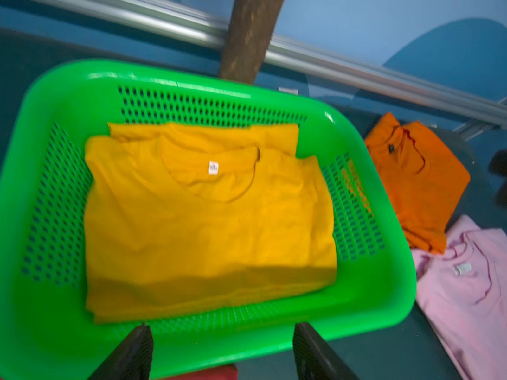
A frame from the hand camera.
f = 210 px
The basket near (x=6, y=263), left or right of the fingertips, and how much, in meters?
Roughly 0.135 meters left.
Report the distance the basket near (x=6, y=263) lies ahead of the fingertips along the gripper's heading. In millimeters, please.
37 millimeters ahead.
